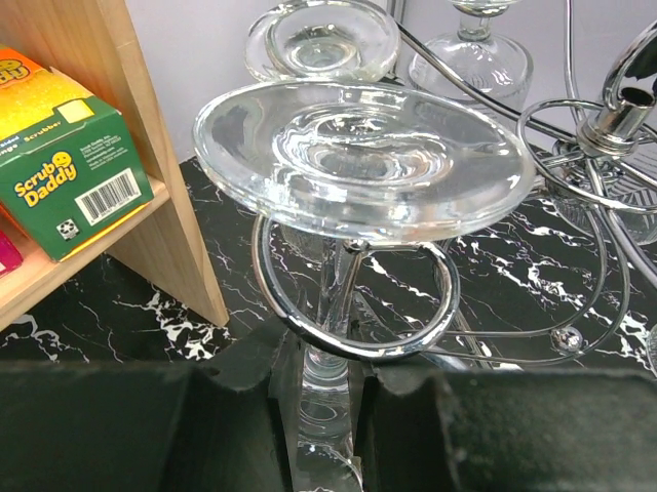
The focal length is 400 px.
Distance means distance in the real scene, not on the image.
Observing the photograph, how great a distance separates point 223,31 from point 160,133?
1.235 ft

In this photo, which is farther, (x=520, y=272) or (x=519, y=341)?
(x=520, y=272)

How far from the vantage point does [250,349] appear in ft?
0.292

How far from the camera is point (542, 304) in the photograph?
0.474m

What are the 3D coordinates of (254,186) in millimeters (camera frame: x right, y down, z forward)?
(-15, -13, 80)

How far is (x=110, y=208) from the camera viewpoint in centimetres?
24.1

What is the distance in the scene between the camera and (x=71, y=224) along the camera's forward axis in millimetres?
225

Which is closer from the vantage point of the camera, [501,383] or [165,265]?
[501,383]

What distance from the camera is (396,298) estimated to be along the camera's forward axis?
0.475 m

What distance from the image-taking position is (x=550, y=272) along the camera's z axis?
0.505 m

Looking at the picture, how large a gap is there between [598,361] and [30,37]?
1.871 feet

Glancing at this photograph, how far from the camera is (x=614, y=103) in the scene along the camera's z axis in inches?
4.96

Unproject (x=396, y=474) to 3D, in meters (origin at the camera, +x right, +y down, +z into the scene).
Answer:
(0.010, 0.034, 0.060)

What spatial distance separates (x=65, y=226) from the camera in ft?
0.729

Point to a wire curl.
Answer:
(411, 343)

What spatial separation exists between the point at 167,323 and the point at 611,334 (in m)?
0.501

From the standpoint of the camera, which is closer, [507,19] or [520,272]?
[520,272]
